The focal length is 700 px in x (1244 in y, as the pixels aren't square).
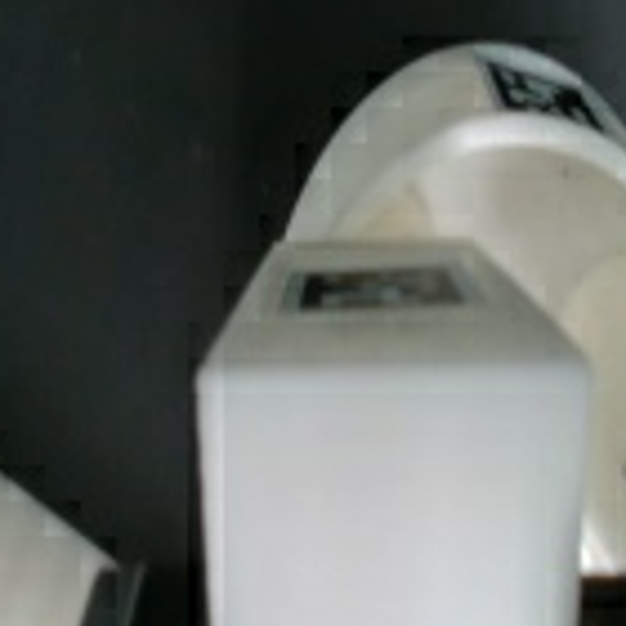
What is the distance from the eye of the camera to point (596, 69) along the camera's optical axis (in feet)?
0.51

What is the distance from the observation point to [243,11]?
0.15m

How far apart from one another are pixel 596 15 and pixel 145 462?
0.12 meters

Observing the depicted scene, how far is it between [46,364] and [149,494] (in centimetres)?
3.1

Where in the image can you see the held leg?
[391,489]

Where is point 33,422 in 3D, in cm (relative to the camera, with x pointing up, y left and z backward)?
(-1.5, 7.0, -18.1)

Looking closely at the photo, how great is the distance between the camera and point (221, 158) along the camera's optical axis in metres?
0.16

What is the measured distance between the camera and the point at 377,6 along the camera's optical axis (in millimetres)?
152

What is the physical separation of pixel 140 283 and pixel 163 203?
0.044 feet

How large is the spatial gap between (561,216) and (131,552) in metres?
0.12

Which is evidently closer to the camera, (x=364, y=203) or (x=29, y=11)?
(x=364, y=203)

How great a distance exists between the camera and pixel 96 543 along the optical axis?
0.623ft

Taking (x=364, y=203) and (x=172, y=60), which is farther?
(x=172, y=60)

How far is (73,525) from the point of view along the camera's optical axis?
0.619 ft

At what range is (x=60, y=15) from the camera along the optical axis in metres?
0.15

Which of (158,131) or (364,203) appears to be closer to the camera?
(364,203)

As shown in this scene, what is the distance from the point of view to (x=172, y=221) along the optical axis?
0.547 feet

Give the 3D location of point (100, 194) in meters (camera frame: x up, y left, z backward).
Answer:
(0.016, 0.049, -0.165)
